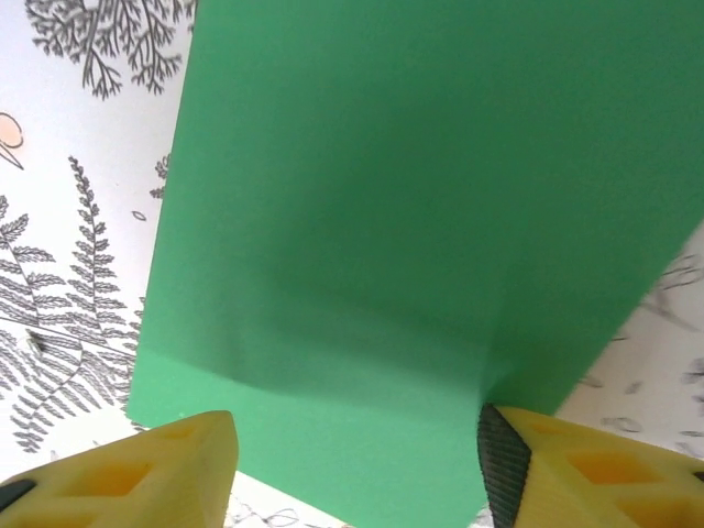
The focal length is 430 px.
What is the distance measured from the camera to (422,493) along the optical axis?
0.359 ft

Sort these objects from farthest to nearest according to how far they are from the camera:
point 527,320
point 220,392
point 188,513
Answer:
point 220,392
point 527,320
point 188,513

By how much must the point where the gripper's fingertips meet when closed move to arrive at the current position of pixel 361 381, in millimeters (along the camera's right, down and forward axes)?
(0, -8, 7)

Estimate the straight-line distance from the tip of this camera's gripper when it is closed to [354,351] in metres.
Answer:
0.016

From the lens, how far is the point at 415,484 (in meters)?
0.109

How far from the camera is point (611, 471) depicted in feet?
0.231

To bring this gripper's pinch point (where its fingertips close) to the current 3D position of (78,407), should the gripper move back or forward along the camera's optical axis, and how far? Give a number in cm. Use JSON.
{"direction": "forward", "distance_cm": 2.9}

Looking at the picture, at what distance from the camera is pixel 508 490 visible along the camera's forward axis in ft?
0.258

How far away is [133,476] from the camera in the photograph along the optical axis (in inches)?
2.75

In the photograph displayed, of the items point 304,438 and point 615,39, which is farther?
point 304,438

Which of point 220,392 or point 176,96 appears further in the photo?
point 220,392

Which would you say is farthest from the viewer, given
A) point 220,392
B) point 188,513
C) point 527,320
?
point 220,392

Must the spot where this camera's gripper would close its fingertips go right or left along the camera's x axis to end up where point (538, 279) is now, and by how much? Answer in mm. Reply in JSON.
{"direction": "right", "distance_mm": 34}

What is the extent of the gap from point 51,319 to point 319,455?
0.079 meters

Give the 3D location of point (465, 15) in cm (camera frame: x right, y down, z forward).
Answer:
(1.8, -4.0, 6.9)

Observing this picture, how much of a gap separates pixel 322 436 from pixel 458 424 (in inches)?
1.34

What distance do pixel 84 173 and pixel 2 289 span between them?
45 mm

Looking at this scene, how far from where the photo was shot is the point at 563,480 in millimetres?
61

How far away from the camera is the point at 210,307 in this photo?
100mm

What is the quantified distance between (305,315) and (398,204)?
0.033m

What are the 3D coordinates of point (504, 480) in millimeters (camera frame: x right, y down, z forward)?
(28, 41, 80)

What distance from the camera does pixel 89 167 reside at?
0.093 meters

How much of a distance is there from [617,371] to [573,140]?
4.8cm

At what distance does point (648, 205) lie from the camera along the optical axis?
7.5 centimetres

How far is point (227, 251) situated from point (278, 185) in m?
0.020

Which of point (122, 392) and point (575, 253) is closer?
point (575, 253)

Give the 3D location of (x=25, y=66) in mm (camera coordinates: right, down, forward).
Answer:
(-67, -40, 87)
